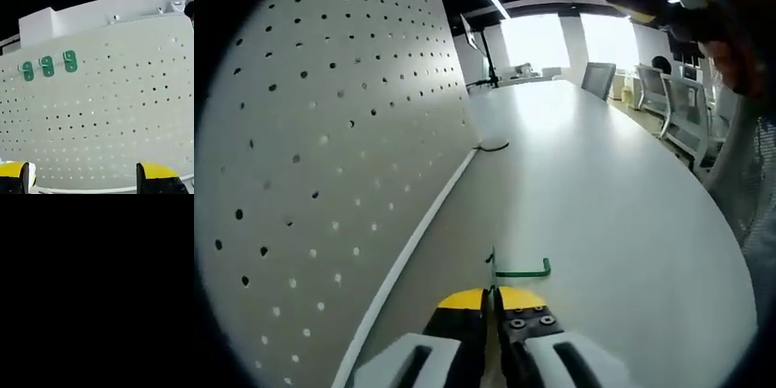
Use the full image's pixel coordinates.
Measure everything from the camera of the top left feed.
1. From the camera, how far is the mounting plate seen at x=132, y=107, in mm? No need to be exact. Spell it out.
three hundred seventeen millimetres
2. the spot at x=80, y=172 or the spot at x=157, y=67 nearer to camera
the spot at x=157, y=67
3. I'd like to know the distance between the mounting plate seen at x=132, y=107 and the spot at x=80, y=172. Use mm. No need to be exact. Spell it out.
one hundred ninety millimetres
